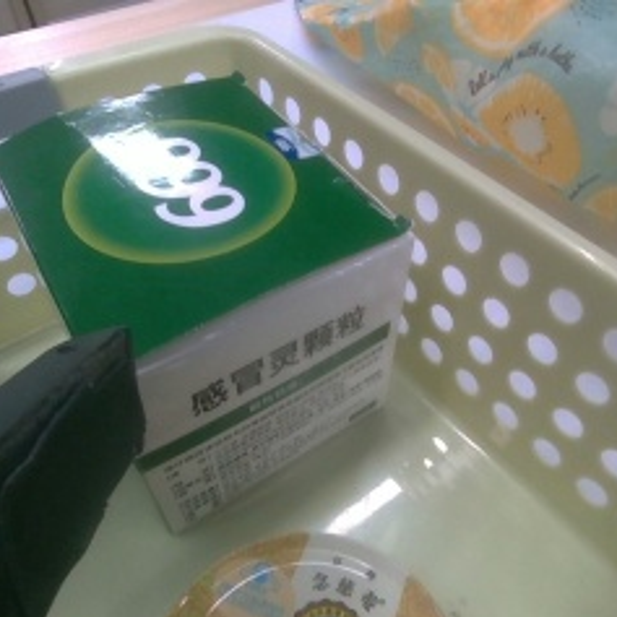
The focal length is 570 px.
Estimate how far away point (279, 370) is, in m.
0.13
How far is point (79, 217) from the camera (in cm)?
12.8
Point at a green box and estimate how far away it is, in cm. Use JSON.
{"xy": [212, 240], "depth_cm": 12.4}
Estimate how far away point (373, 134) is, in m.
0.16
